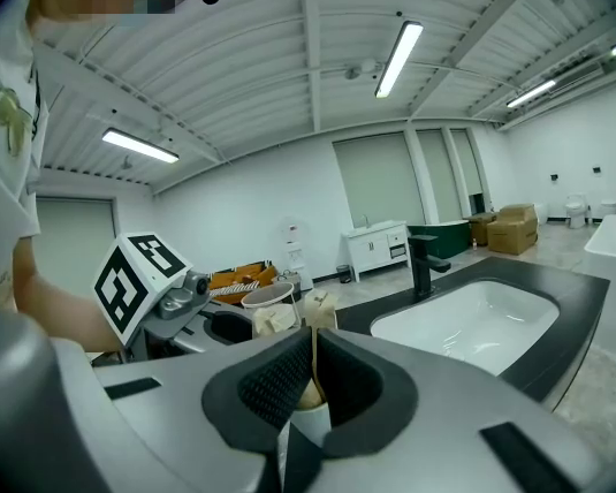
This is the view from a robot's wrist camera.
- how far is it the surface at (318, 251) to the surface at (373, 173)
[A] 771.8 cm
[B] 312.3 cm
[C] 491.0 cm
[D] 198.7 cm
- [D] 198.7 cm
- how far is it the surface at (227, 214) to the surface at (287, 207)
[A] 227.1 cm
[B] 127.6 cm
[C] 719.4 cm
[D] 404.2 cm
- [B] 127.6 cm
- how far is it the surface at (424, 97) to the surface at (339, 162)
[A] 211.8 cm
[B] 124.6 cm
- [A] 211.8 cm
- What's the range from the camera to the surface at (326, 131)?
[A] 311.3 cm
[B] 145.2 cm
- [A] 311.3 cm
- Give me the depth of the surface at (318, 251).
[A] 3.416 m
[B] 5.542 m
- [A] 3.416 m
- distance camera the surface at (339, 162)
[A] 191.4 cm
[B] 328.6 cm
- [B] 328.6 cm
